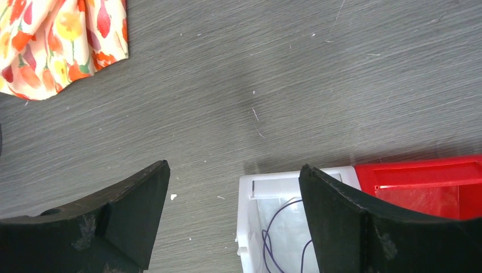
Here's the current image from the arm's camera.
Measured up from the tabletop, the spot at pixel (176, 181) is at 0.0 inches.
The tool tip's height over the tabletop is 5.7 inches.
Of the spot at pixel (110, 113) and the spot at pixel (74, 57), the spot at pixel (110, 113) is lower.
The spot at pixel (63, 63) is 1.3 inches above the tabletop.
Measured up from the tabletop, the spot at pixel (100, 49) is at 0.7 inches.
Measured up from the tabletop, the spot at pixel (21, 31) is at 2.1 inches.
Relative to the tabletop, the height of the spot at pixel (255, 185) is 1.4 inches.
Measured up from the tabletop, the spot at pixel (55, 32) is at 1.7 inches.
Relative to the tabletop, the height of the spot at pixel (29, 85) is 0.7 inches.
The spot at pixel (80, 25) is 1.5 inches above the tabletop.
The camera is 11.3 inches above the tabletop.
